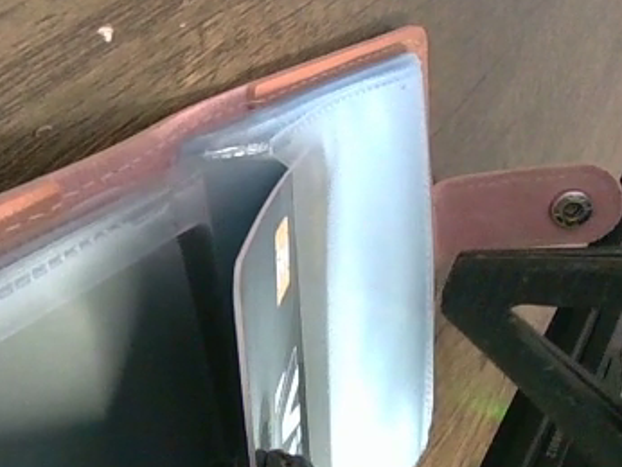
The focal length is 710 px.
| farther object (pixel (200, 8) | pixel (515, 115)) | Pixel (515, 115). |
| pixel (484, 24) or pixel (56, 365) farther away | Pixel (484, 24). |
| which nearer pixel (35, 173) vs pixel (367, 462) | Pixel (35, 173). |
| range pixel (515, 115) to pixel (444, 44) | 0.060 m. |
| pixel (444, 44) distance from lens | 0.172 m. |
